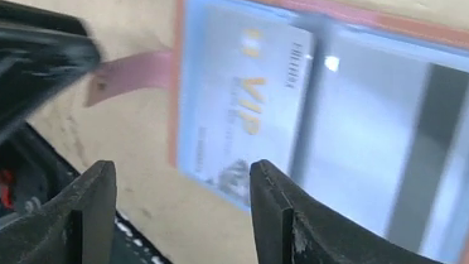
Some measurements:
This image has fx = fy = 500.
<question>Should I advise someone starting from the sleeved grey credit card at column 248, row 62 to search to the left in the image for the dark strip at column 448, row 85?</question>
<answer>no</answer>
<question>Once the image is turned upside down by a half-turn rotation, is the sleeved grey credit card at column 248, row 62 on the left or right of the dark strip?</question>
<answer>right</answer>
